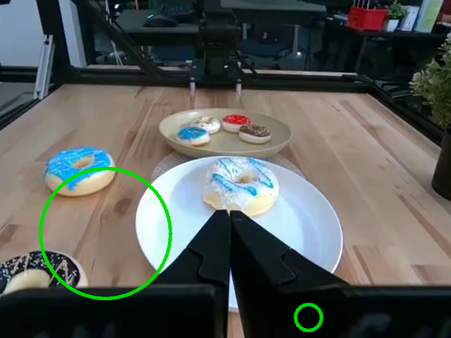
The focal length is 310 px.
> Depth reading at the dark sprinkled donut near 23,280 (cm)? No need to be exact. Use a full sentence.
Relative to the camera, the dark sprinkled donut near 23,280 sits at a depth of 23 cm.
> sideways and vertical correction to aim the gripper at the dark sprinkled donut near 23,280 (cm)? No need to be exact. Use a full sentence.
Lining up the fingers on the dark sprinkled donut near 23,280 means moving them 14 cm to the left and 10 cm down.
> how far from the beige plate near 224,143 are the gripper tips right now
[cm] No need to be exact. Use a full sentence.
The distance separating the beige plate near 224,143 from the fingertips is 36 cm.
